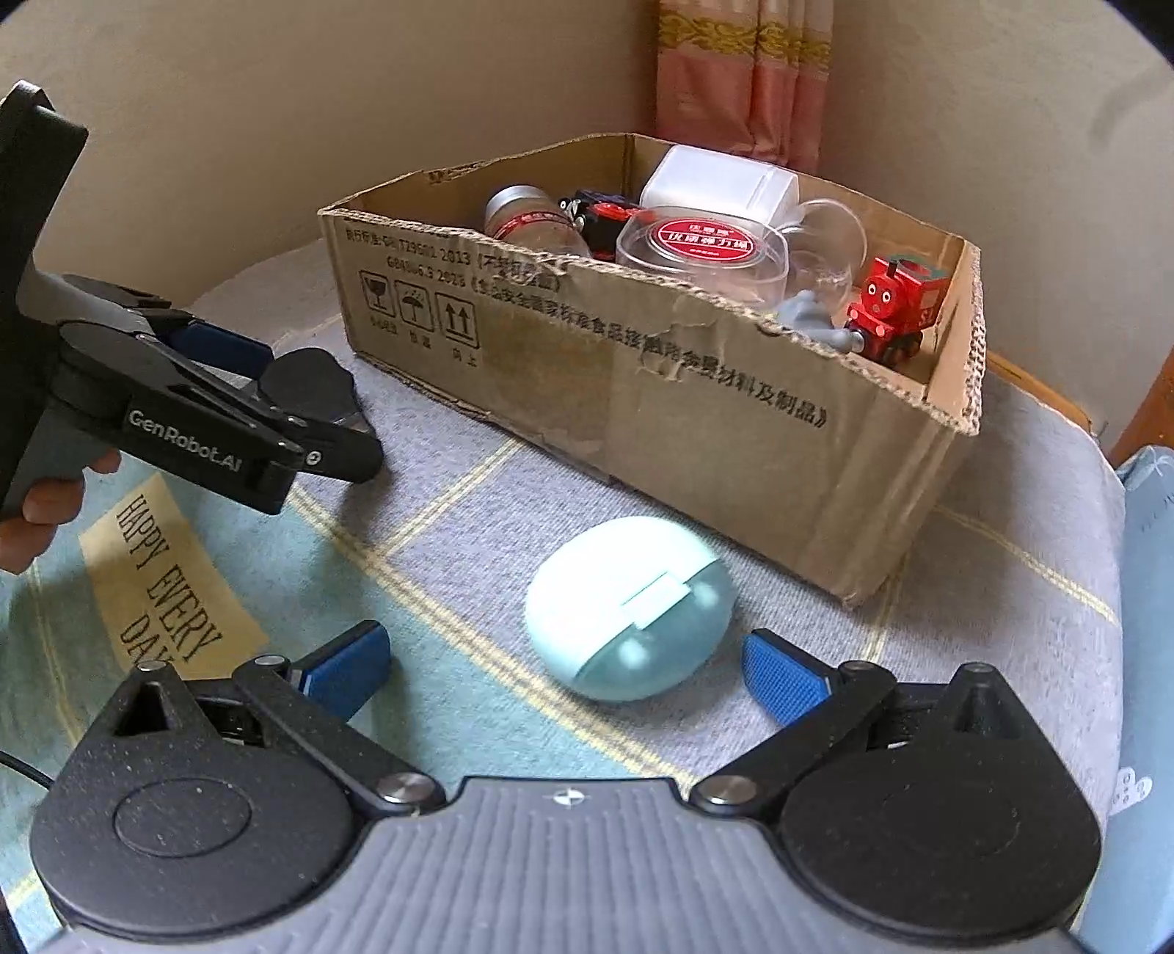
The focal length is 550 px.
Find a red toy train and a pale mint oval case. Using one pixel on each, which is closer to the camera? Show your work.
Red toy train: at (902, 293), depth ≈ 19.8 cm
Pale mint oval case: at (629, 604), depth ≈ 12.6 cm
Comparison: 12.6 < 19.8
Answer: pale mint oval case
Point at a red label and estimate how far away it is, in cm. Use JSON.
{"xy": [703, 240], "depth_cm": 21.0}
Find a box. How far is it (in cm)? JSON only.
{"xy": [813, 455], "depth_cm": 13.1}
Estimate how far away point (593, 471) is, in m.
0.19
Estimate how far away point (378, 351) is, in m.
0.23
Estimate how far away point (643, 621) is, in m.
0.12
